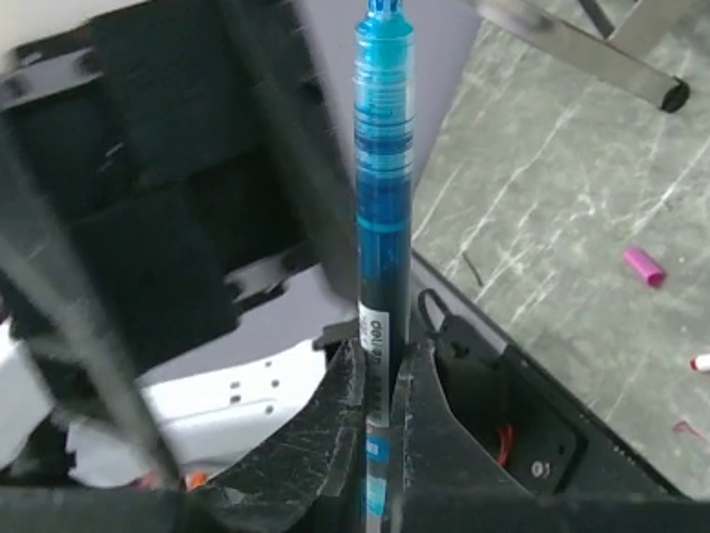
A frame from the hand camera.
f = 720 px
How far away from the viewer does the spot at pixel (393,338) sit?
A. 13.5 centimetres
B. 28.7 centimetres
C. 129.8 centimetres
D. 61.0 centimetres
A
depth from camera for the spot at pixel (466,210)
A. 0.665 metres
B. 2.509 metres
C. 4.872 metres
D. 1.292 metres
A
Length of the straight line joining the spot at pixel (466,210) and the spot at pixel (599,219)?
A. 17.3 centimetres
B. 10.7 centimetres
A
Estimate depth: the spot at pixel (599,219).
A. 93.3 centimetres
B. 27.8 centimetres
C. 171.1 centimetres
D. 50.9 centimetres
D
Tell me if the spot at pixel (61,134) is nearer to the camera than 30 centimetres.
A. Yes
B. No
A
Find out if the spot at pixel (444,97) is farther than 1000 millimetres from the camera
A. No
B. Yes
A
